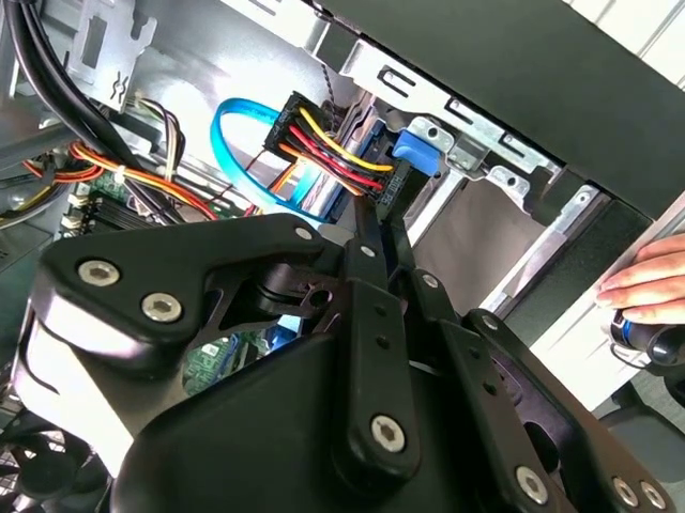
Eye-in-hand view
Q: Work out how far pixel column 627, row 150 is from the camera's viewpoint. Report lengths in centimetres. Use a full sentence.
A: The estimated depth of pixel column 627, row 150 from the camera is 13.7 centimeters.
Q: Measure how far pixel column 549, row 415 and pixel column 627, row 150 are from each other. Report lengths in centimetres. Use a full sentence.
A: The 3D distance between pixel column 549, row 415 and pixel column 627, row 150 comes to 9.3 centimeters.
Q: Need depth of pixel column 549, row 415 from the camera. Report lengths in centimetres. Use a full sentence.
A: Judging by eye, pixel column 549, row 415 is 9.6 centimeters from the camera.
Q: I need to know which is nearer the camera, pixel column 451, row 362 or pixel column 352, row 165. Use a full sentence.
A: The nearer to the camera, of pixel column 451, row 362 and pixel column 352, row 165, is pixel column 451, row 362.
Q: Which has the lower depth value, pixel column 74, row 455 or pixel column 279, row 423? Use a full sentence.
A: Depth-wise, of pixel column 74, row 455 and pixel column 279, row 423, the nearer is pixel column 279, row 423.
